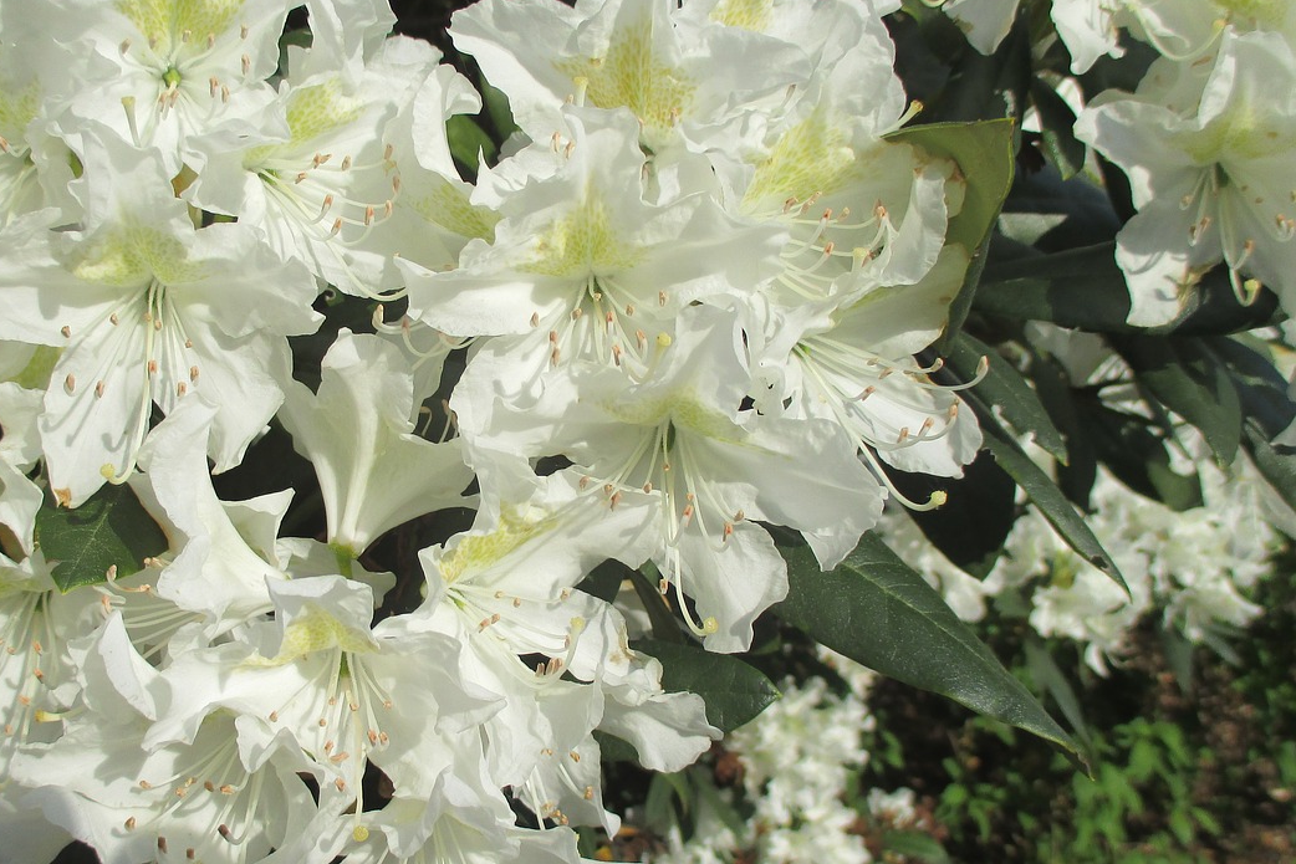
1. For the clump of white blossom at (794, 814) and the elongated lance-shaped leaf at (903, 632), which is farther from the camera?
A: the elongated lance-shaped leaf
B: the clump of white blossom
B
